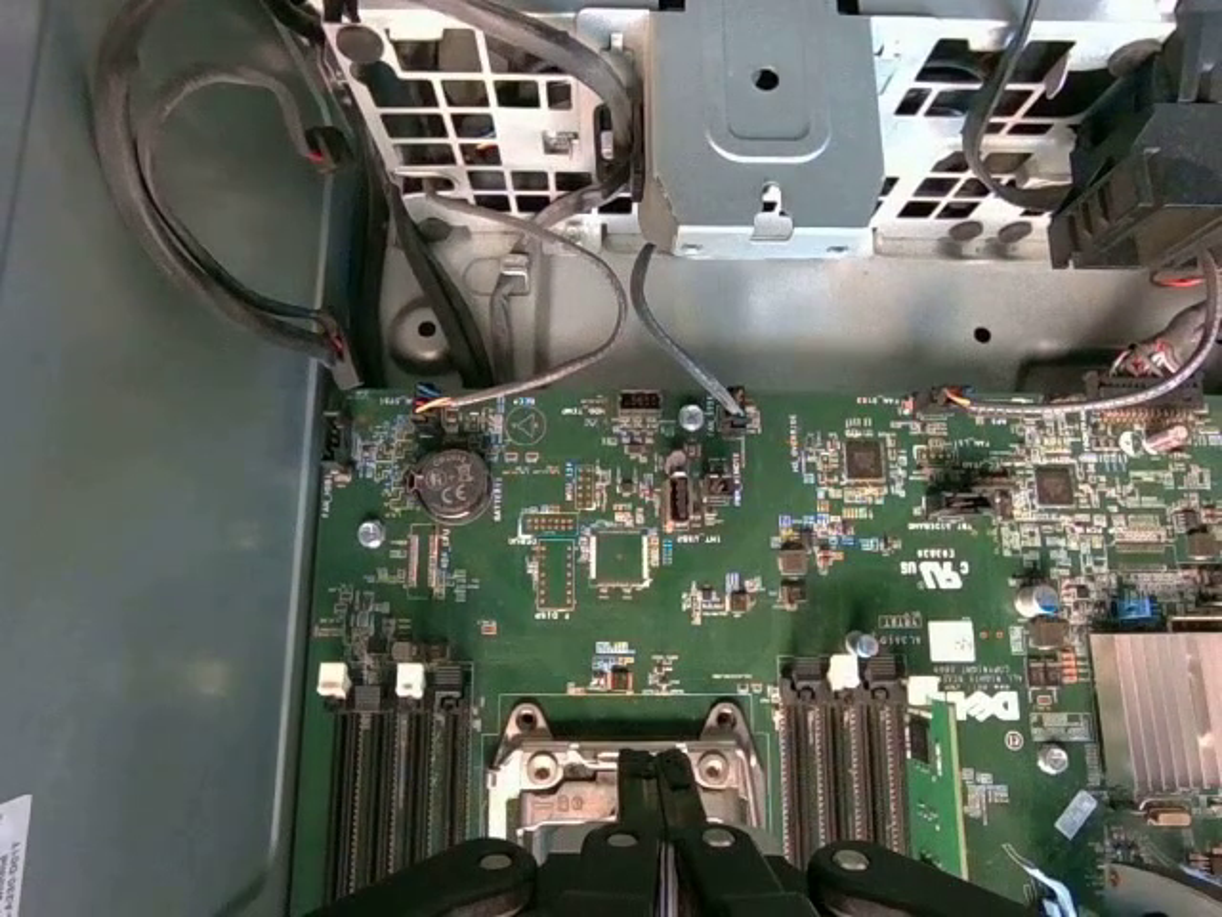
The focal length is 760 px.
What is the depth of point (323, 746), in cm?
20.8
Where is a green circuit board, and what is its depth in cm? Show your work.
Pixel: (646, 572)
Opposite edges: (308, 652), (1089, 652)
Size in the image = 1089 - 308 = 781 px
Real size: about 22.6 cm
Depth = focal length * real size / size in the image = 760 * 22.6 / 781 = 22.0 cm
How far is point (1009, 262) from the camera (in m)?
0.257
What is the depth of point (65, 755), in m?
0.120
